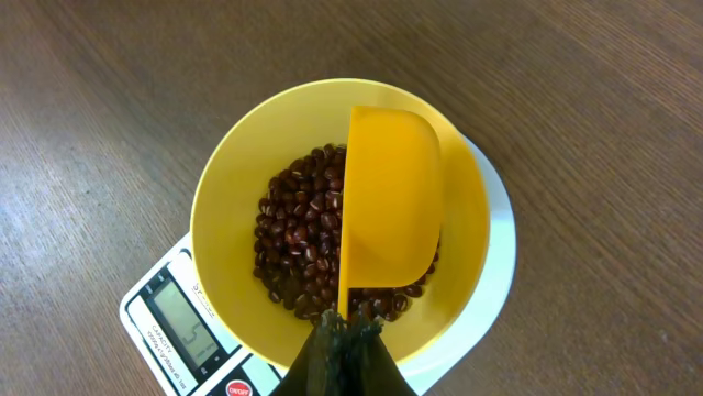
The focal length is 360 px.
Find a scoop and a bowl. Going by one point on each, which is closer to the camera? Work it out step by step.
Scoop: at (391, 215), depth: about 10.6 cm
Bowl: at (299, 121), depth: about 17.1 cm
Compare the depths: 10.6 < 17.1
Answer: scoop
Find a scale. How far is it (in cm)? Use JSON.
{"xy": [201, 363], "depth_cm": 19.8}
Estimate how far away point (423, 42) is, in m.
0.250
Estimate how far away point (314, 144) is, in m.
0.188
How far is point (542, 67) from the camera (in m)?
0.234
